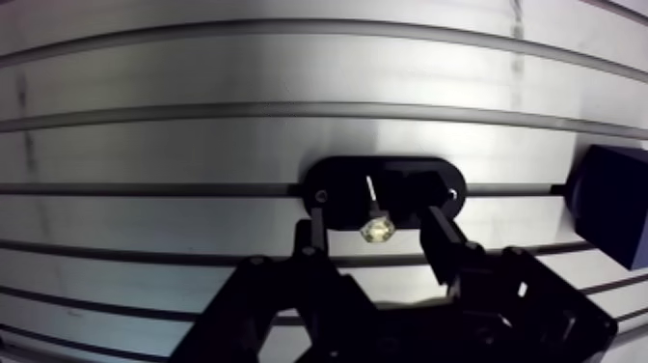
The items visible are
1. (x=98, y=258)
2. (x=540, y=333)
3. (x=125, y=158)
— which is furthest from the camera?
(x=98, y=258)

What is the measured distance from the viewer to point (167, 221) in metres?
0.23

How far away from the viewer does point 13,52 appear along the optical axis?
19.4 centimetres

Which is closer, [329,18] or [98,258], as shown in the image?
[329,18]

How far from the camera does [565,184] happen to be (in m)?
0.23

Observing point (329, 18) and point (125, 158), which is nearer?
point (329, 18)

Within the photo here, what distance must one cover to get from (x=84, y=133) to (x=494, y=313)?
24.8cm

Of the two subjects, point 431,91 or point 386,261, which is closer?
point 431,91

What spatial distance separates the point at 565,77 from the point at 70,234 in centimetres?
37.9

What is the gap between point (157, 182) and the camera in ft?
0.74

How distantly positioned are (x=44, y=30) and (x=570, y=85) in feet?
1.23

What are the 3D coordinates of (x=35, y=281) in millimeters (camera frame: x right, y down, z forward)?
(-237, 83, 246)

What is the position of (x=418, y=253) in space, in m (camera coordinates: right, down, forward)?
(0.074, 0.047, 0.245)

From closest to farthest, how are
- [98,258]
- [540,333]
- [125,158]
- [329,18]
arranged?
[540,333] → [329,18] → [125,158] → [98,258]

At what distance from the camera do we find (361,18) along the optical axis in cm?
19.9

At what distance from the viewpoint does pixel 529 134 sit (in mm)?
223

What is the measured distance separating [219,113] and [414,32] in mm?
130

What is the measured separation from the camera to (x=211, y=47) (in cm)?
20.2

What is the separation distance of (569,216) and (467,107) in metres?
0.13

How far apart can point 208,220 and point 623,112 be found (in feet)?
1.09

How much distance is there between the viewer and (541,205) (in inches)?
9.35

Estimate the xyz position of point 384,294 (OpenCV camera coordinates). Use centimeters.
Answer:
(5.3, 7.8, 25.3)

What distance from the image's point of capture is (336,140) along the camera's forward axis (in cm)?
22.1
